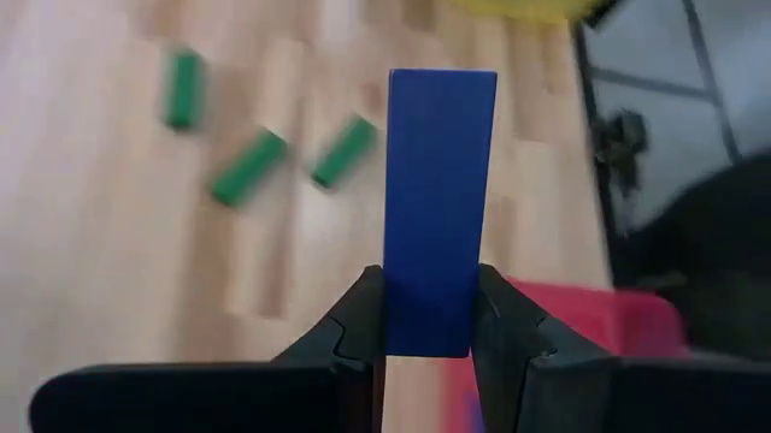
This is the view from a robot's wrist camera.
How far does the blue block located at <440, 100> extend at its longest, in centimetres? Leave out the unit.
7.0
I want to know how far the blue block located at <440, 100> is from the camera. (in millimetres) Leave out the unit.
88
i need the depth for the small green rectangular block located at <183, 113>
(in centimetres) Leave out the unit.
33.6
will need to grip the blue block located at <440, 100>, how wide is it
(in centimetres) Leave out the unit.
2.3
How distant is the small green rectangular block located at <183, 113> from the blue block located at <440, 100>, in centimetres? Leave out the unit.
31.9
